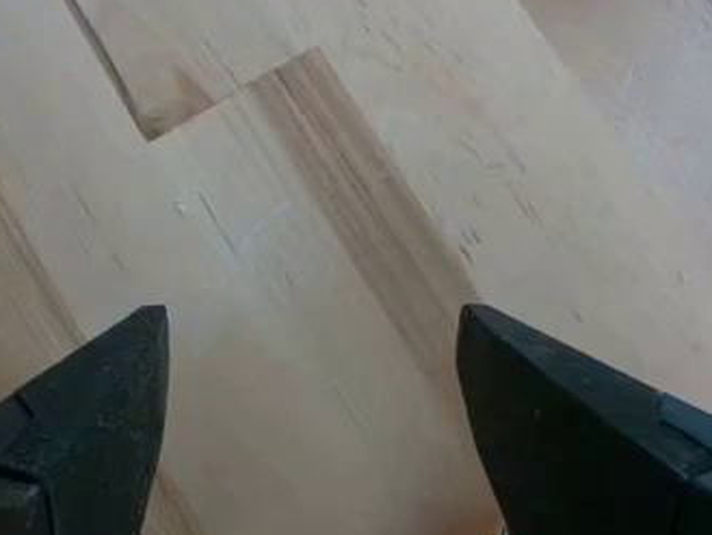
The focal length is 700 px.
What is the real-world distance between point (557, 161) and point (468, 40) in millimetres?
33

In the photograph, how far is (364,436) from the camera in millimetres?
146

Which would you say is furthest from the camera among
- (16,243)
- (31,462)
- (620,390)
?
(16,243)

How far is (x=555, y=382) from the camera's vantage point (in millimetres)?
85

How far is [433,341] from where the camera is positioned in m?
0.150

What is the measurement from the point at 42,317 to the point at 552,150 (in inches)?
4.50

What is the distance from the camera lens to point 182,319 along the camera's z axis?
0.145 m

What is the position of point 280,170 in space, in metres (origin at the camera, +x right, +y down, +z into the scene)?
(-0.017, -0.021, 0.150)

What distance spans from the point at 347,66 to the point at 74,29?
0.202 ft

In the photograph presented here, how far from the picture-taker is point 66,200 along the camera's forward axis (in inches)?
5.69

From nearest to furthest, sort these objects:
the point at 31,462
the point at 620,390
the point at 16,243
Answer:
the point at 31,462
the point at 620,390
the point at 16,243

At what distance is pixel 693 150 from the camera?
16.0cm

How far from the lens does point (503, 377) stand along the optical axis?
97mm

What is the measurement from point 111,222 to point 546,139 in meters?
0.095

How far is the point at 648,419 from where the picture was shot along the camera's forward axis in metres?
0.077

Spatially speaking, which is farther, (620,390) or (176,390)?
(176,390)

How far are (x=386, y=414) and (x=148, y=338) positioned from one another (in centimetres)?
7.0

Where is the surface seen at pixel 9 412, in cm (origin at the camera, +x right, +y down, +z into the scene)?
(-3.5, 1.5, 6.7)

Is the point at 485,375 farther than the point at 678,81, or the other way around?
the point at 678,81

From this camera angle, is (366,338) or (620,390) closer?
(620,390)

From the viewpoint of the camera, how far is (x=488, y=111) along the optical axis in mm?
157

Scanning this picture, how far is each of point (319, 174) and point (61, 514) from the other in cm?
10.3

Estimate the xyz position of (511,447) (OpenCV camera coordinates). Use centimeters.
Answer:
(2.0, 2.3, 9.6)
